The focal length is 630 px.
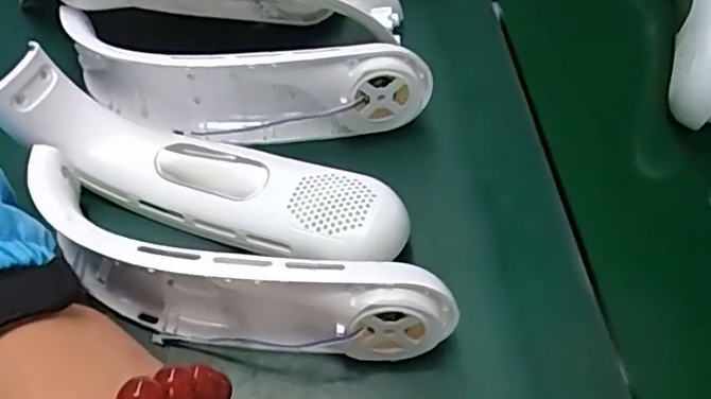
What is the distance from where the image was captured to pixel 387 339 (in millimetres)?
258

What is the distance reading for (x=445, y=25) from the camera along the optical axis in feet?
1.32

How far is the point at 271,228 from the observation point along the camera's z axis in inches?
11.43

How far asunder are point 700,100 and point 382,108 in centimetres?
17.5

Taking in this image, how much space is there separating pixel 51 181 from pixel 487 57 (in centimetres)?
25.8

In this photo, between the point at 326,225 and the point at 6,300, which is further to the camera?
the point at 326,225

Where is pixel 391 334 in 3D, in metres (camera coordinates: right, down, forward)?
(0.014, 0.055, 0.255)

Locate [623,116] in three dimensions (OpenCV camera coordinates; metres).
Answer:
(0.191, -0.059, 0.446)

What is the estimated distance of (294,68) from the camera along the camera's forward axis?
0.31m

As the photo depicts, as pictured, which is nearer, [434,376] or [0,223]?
[0,223]

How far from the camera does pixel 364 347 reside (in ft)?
0.86

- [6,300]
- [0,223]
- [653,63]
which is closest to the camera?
[6,300]

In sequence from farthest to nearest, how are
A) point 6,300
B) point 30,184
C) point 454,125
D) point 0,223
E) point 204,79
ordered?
point 454,125 > point 204,79 > point 30,184 > point 0,223 > point 6,300

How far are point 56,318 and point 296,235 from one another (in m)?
0.11

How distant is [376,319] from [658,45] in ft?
0.96

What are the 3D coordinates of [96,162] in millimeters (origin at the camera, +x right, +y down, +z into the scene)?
(-129, -18, 312)

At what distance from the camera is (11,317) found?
200 mm

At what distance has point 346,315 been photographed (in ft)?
0.82

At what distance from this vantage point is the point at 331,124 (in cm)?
33.5

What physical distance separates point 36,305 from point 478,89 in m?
0.27

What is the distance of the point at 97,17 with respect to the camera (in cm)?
35.5

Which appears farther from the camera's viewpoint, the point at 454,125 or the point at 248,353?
the point at 454,125

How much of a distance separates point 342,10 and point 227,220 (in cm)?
13.1
